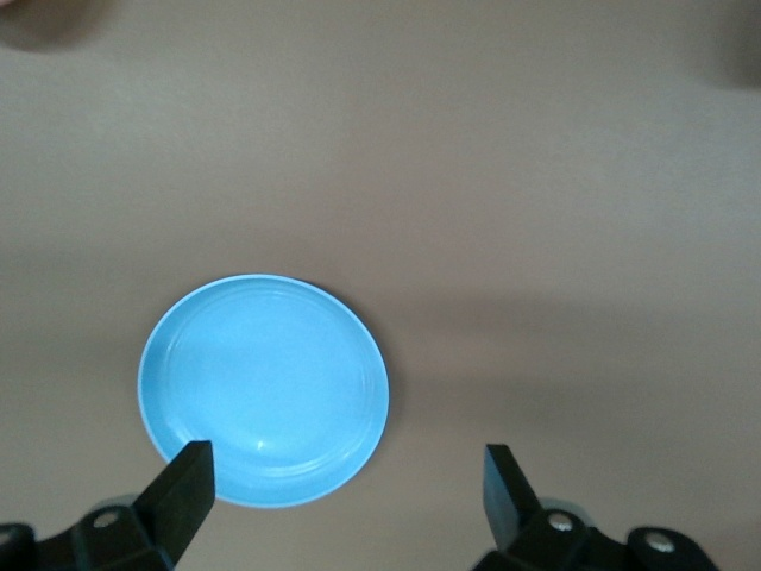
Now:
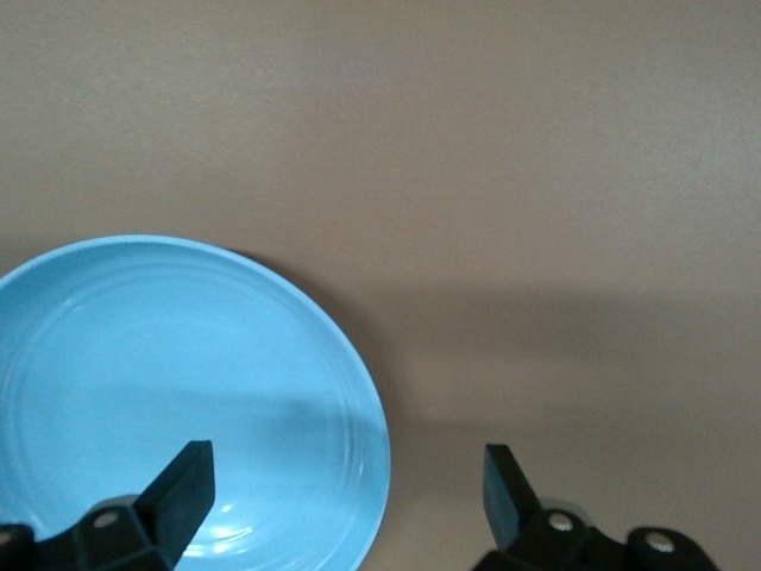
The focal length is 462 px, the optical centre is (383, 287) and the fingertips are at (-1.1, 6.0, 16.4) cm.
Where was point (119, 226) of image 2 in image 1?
[234, 269]
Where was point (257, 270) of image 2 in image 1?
[314, 290]
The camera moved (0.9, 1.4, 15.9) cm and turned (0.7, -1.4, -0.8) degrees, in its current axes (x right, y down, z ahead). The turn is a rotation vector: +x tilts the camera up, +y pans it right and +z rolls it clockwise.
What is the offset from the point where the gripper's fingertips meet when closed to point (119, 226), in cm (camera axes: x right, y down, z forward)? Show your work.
Same point in image 1: (234, 269)
Lens distortion: small
Corrected for the turn = (234, 269) rotated by (-0.7, 1.4, 0.8) degrees = (247, 273)
Disparity in x = 247 − 119 = 128 px
Pixels from centre = 247 − 383 = -136 px
Depth = (focal length × move right − pixels from centre × move ahead) / disparity = (462 × 0.9 − (-136) × 15.9) / 128 = (415.8 − (-2162.4)) / 128 = 2578.2 / 128 = 20.1 cm
Right of the camera ≈ -11.6 cm
Down from the camera ≈ -2.7 cm
From the fingertips = (right, down, depth) − fingertips = (-11.6, -2.7, 20.1) − (-1.1, 6.0, 16.4) = (-10.5, -8.7, 3.7) cm
Between the fingers? no
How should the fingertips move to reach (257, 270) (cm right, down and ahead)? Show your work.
Same point in image 1: (314, 290)
Lens distortion: small
Corrected for the turn = (314, 290) rotated by (-0.7, 1.4, 0.8) degrees = (325, 295)
Disparity in x = 325 − 257 = 68 px
Pixels from centre = 325 − 383 = -58 px
Depth = (focal length × move right − pixels from centre × move ahead) / disparity = (462 × 0.9 − (-58) × 15.9) / 68 = (415.8 − (-922.2)) / 68 = 1338 / 68 = 19.7 cm
Right of the camera = (x − centre x) × depth / focal length = (257 − 383) × 19.7 / 462 = -5.4 cm
Down from the camera = (y − centre y) × depth / focal length = (270 − 287) × 19.7 / 462 = -0.7 cm
From the fingertips = (right, down, depth) − fingertips = (-5.4, -0.7, 19.7) − (-1.1, 6.0, 16.4) = (-4.3, -6.7, 3.3) cm
Between the fingers? no
